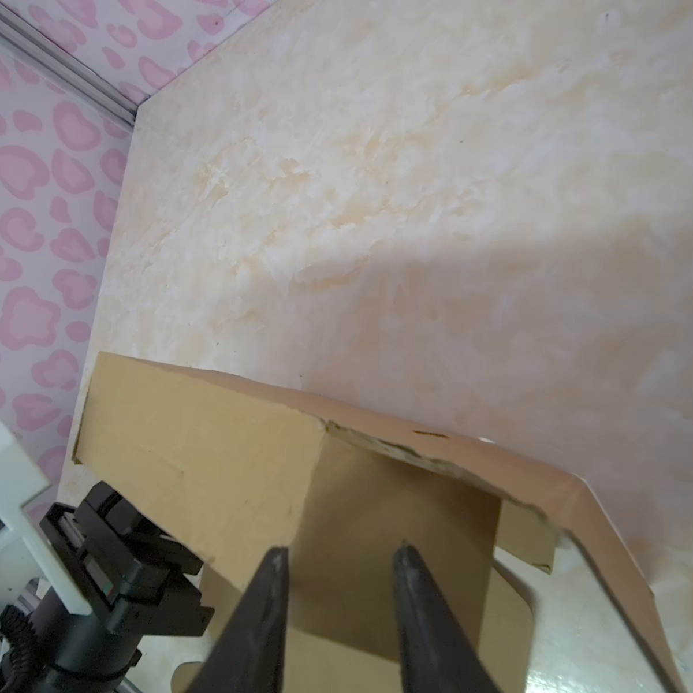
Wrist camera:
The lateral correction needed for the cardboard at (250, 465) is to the left.
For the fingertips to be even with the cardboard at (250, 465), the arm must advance 2.6 centimeters.
